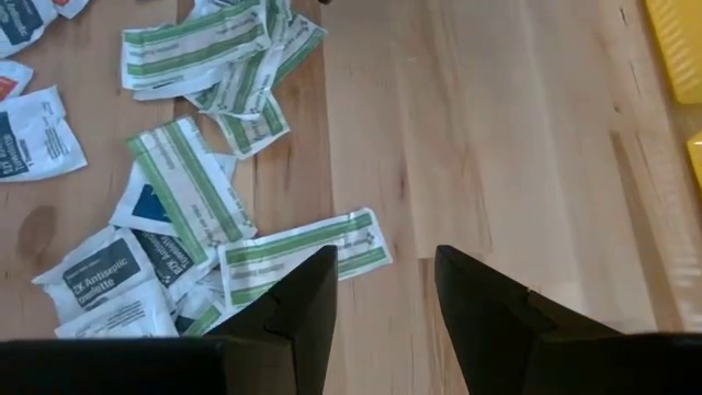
my fingertips and the yellow bin near <676, 45>, less than 150 mm apart? Reply YES or NO. -> NO
alignment move for the thin white packet near <105, 267> in millimetres? -> 137 mm left; 39 mm down
Check the distance from my fingertips to the green strip near <239, 257>. (Unit: millimetres) -> Around 105 mm
How far must the jaws travel forward to reach the level of the thin white packet near <105, 267> in millimetres? -> Around 57 mm
